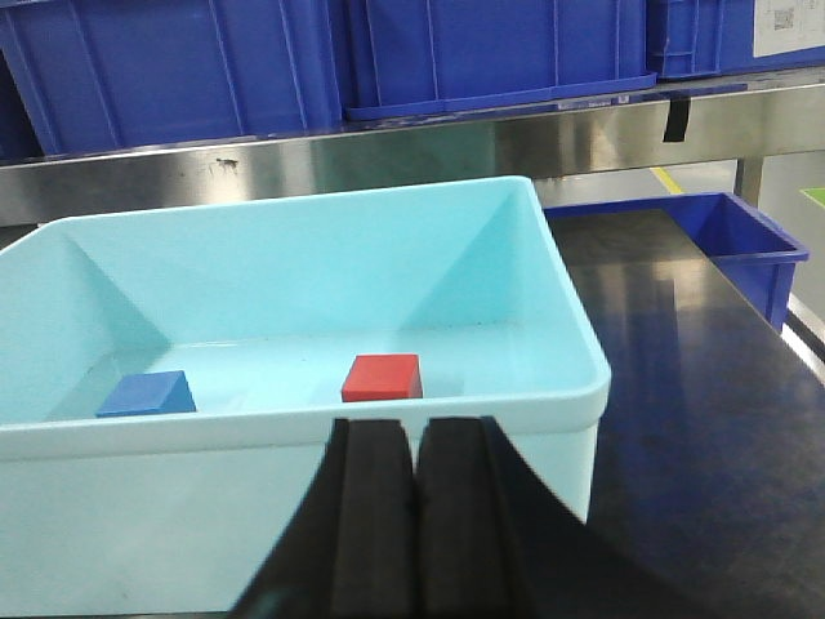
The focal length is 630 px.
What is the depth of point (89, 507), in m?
0.225
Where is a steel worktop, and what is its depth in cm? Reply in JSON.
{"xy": [696, 426], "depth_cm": 32.2}
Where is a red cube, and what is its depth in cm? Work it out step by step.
Pixel: (383, 378)
Endpoints: (346, 379), (420, 375)
Apparent span = √((420 - 346)² + (379 - 375)²) = 74 px
True span ≈ 3.8 cm
Depth = focal length · true span / apparent span = 630 · 3.8 / 74 = 32.4 cm
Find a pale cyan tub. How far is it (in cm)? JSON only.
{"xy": [130, 515], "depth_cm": 22.6}
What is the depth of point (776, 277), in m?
0.723
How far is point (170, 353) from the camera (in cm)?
44.7
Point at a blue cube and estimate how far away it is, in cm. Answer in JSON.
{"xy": [146, 393], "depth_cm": 33.7}
